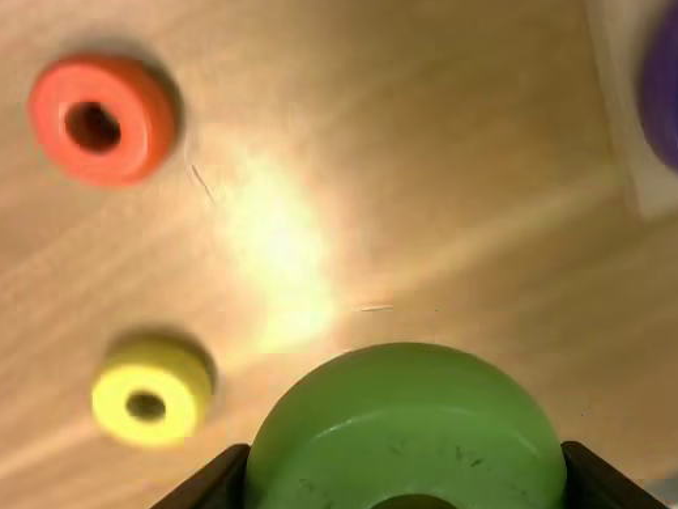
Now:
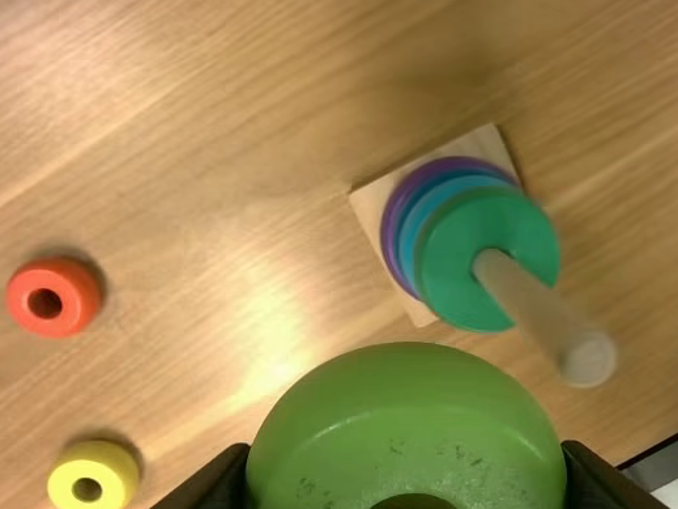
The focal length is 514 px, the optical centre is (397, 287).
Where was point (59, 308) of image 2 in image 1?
[114, 138]
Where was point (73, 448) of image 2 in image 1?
[126, 349]
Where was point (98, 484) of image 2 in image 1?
[161, 399]
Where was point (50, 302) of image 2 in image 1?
[100, 127]
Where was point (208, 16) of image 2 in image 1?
out of view
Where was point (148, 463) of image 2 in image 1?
[223, 375]
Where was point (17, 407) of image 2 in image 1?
[45, 287]
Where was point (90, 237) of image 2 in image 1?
[163, 27]
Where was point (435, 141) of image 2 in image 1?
out of view
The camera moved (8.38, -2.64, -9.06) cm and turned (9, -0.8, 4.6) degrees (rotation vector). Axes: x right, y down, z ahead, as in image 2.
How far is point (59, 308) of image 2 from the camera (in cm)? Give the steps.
In image 1: (114, 138)
Lens distortion: small
Without the rotation = (114, 138) rotated by (-9, 0.8, -4.6) degrees = (124, 245)
Parallax in x = 124 - 59 = 65 px
Pixels from centre = 124 - 397 = -273 px
Depth = (focal length · move right - pixels from centre · move ahead) / parallax = (514 · 8.38 - (-273) · (-9.06)) / 65 = (4307.32 - 2473.38) / 65 = 1833.94 / 65 = 28.2 cm
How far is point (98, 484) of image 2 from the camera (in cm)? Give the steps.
In image 1: (161, 399)
Lens distortion: small
Without the rotation = (161, 399) rotated by (-9, 0.8, -4.6) degrees = (171, 506)
Parallax in x = 171 - 98 = 73 px
Pixels from centre = 171 - 397 = -226 px
Depth = (focal length · move right - pixels from centre · move ahead) / parallax = (514 · 8.38 - (-226) · (-9.06)) / 73 = (4307.32 - 2047.56) / 73 = 2259.76 / 73 = 31.0 cm
